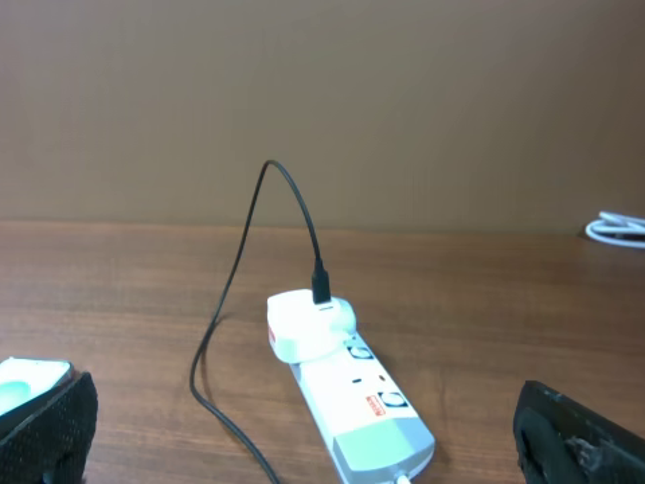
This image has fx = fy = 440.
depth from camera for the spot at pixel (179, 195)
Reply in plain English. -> The depth of the spot at pixel (179, 195) is 65.0 centimeters.
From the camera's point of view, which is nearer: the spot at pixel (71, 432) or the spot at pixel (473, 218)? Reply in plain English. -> Between the spot at pixel (71, 432) and the spot at pixel (473, 218), the one more in the foreground is the spot at pixel (71, 432).
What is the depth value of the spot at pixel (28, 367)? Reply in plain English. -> The z-distance from the camera to the spot at pixel (28, 367) is 35.9 centimeters.
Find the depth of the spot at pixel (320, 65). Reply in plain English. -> Relative to the camera, the spot at pixel (320, 65) sits at a depth of 55.4 centimeters.
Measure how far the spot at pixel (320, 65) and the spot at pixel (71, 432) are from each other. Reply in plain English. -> The real-world distance between the spot at pixel (320, 65) and the spot at pixel (71, 432) is approximately 54.1 centimeters.
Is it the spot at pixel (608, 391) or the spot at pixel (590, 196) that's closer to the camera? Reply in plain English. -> Of the spot at pixel (608, 391) and the spot at pixel (590, 196), the one in front from the camera's view is the spot at pixel (608, 391).
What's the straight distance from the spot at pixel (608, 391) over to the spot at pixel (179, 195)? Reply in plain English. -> The segment joining the spot at pixel (608, 391) and the spot at pixel (179, 195) has a length of 56.7 centimeters.
